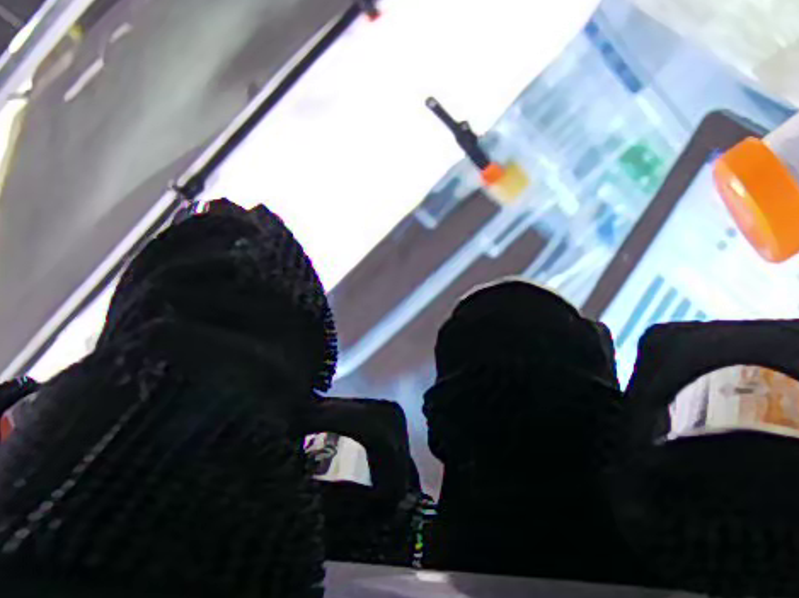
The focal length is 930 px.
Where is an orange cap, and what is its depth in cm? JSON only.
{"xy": [767, 203], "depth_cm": 24.5}
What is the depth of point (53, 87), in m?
2.43
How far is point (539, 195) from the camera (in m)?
1.03
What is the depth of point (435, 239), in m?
1.10
